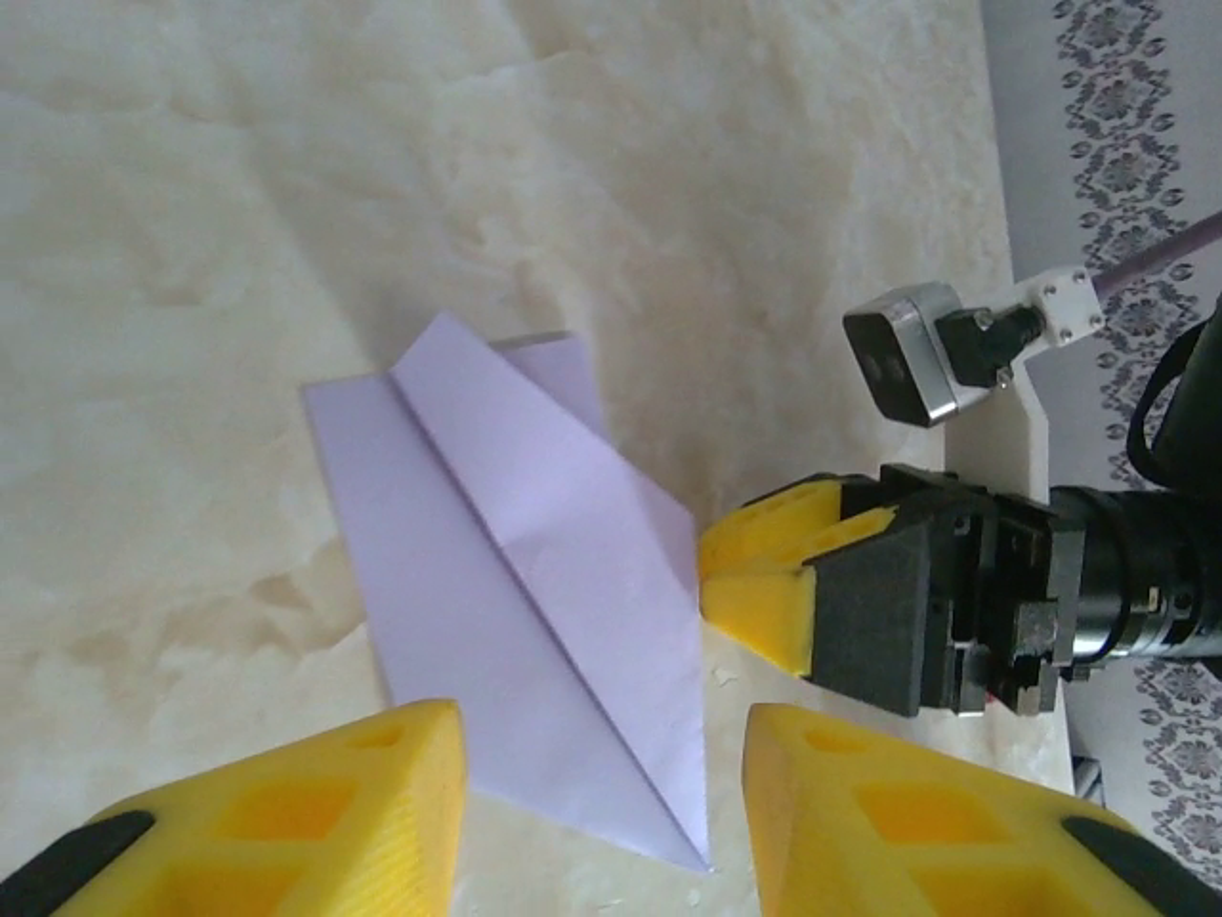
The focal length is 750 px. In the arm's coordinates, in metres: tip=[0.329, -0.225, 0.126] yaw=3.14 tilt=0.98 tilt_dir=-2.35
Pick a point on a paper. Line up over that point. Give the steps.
Paper: pixel (524, 564)
Going straight down, the gripper lands at: (249, 675)
Error right in the picture ≈ 0.071 m
Error up in the picture ≈ 0.028 m
Picture right, in the arm's axes = (cos(yaw), sin(yaw)) = (cos(3.14), sin(3.14)) = (-1.000, 0.002)
Picture up, in the arm's axes = (-sin(yaw), cos(yaw)) = (-0.002, -1.000)
Move = error right × picture right + error up × picture up = 0.071 × (-1.000, 0.002) + 0.028 × (-0.002, -1.000) = (-0.071, -0.028) m
Goal = tip + move = (0.329, -0.225) + (-0.071, -0.028) = (0.258, -0.253) m
Length of the move = √((-0.071)² + (-0.028)²) = 0.076 m
Lined up before the move (within 0.02 m)? 0.076 ≥ 0.02, so no
